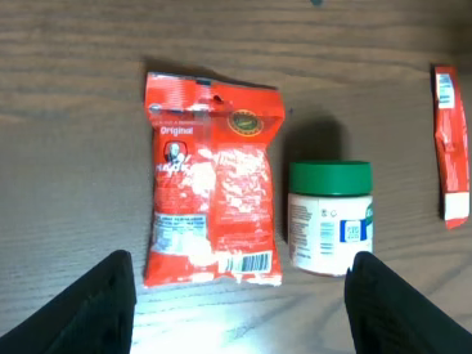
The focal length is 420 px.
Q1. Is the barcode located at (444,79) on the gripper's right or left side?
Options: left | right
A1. right

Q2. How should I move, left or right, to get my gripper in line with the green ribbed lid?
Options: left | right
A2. right

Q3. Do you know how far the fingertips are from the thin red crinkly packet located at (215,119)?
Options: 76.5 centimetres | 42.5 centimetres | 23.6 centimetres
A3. 23.6 centimetres

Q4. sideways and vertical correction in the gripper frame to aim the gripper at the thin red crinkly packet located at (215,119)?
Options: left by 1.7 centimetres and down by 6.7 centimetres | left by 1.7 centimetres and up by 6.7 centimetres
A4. left by 1.7 centimetres and down by 6.7 centimetres

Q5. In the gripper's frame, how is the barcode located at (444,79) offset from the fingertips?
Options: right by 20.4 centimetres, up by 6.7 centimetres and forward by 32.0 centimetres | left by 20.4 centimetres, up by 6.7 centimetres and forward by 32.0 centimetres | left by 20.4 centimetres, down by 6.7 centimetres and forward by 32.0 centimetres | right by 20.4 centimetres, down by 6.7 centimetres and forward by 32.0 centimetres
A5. right by 20.4 centimetres, down by 6.7 centimetres and forward by 32.0 centimetres

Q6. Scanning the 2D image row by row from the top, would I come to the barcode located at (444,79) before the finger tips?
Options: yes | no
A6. yes

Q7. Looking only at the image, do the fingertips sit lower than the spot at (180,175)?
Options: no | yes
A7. yes

